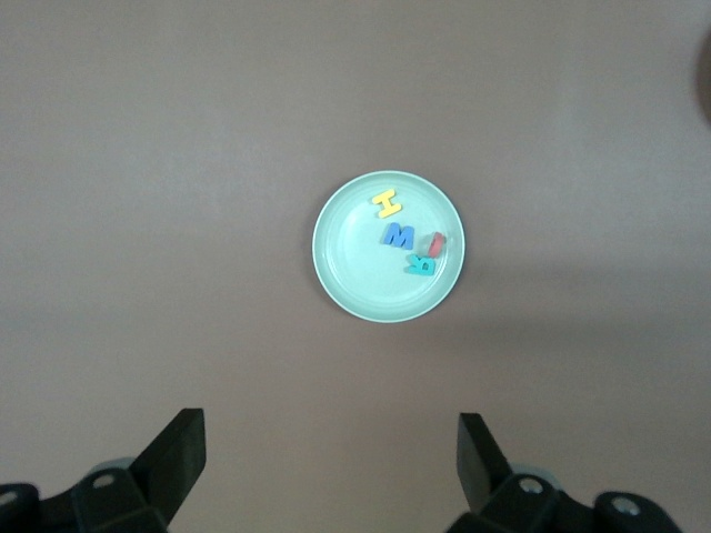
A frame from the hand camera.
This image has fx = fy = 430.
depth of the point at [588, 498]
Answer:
25.1 in or so.
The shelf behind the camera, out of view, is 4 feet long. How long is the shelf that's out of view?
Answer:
The shelf is 4 feet long.
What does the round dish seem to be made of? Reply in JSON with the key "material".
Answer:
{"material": "plastic"}
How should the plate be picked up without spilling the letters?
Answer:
Grip it by the rim and keep it level as you lift so the letters don't slide off.
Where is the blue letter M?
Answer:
On the round plate
